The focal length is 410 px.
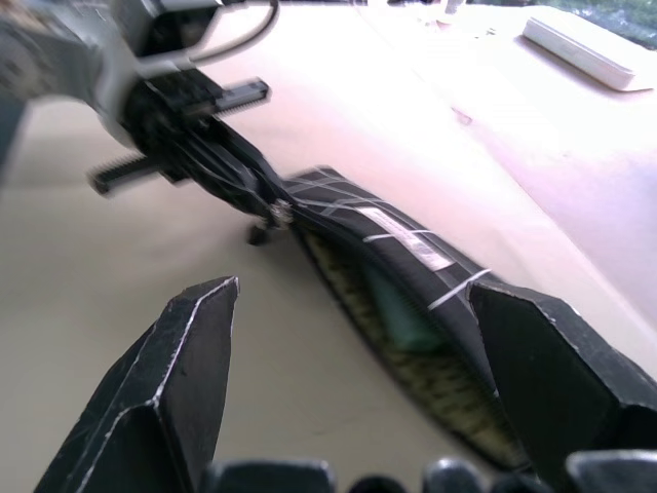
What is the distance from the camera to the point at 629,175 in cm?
35.1

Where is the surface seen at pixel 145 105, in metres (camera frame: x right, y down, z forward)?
(-0.095, -0.076, 0.215)

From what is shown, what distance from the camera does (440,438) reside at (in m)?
0.187

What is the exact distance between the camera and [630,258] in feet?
0.924

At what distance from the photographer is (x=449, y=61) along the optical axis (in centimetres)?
49.0

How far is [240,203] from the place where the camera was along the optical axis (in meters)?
0.217

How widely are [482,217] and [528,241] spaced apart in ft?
0.117

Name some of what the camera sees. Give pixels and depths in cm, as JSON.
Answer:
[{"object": "highlighter", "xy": [395, 314], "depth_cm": 21.0}]

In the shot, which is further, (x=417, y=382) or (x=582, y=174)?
(x=582, y=174)

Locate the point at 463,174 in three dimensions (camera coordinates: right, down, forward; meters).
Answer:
(0.116, -0.060, 0.335)

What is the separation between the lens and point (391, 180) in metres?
0.319

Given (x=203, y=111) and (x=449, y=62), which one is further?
(x=449, y=62)

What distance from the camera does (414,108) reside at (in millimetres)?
405

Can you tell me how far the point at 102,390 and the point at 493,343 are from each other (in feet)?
0.256

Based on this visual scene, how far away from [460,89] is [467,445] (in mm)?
376

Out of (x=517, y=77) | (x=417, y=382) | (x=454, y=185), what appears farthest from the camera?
(x=517, y=77)

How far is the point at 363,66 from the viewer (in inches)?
18.37

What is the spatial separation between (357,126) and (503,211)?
15.0 cm
